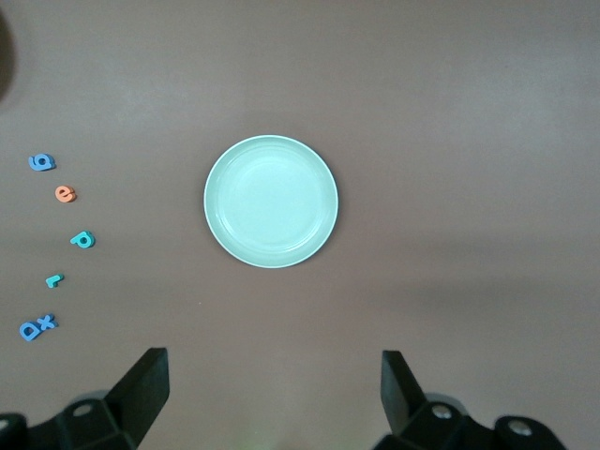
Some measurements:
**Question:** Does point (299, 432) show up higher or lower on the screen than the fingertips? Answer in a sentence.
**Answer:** Point (299, 432) is lower in the image.

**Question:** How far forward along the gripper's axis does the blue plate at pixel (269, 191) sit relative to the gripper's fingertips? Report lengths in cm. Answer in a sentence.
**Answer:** In the gripper's forward direction, the gap from the tips to the blue plate at pixel (269, 191) measures 40.1 cm.

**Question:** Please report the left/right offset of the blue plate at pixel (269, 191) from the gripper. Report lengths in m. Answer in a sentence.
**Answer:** The lateral move that lines the hand up with the blue plate at pixel (269, 191) is 0.035 m to the left.

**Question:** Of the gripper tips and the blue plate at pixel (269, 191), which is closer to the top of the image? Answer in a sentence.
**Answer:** The blue plate at pixel (269, 191) is closer to the top edge than the gripper tips.

